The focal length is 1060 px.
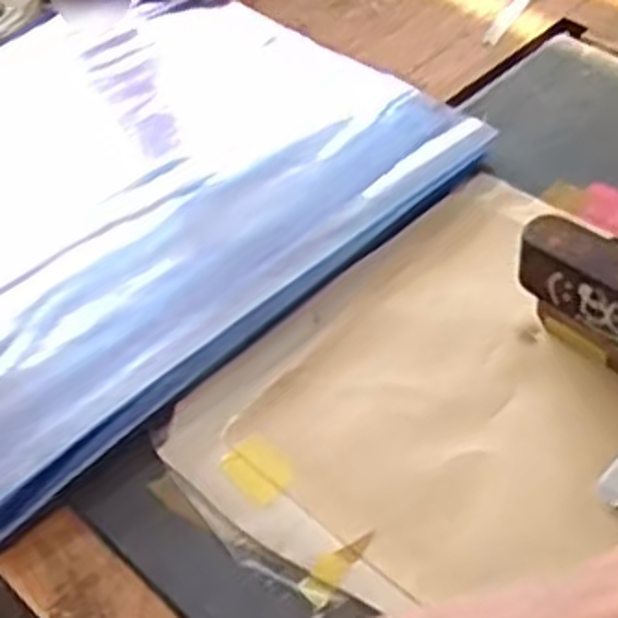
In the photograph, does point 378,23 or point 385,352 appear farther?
point 378,23

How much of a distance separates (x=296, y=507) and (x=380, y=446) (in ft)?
0.138

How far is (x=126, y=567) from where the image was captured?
42.7cm

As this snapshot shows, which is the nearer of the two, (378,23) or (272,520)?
(272,520)

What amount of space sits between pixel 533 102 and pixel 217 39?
0.786 feet

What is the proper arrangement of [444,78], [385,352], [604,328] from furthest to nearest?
[444,78]
[385,352]
[604,328]

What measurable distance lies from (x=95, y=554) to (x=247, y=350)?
0.357ft

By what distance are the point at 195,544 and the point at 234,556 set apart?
0.057ft

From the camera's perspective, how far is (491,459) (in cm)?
43.0

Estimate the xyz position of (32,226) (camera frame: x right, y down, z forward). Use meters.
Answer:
(-0.196, -0.060, 0.775)

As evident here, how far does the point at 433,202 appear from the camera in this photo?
54.0 centimetres

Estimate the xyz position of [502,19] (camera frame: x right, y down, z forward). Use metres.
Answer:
(0.125, -0.187, 0.666)

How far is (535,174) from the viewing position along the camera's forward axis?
55.4 cm

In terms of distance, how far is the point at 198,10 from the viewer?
70.9 centimetres

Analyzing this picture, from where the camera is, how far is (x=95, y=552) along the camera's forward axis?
0.433m

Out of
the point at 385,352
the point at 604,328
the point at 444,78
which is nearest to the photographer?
the point at 604,328

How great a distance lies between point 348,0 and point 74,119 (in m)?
0.206

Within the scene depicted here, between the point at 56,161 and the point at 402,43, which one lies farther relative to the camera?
the point at 56,161

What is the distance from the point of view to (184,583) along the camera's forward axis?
41.6 centimetres

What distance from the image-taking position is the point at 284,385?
470 millimetres

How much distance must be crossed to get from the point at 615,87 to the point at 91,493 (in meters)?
0.367

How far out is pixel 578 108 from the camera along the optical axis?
587mm

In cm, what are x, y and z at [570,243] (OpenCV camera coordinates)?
(10.8, -2.7, 43.0)
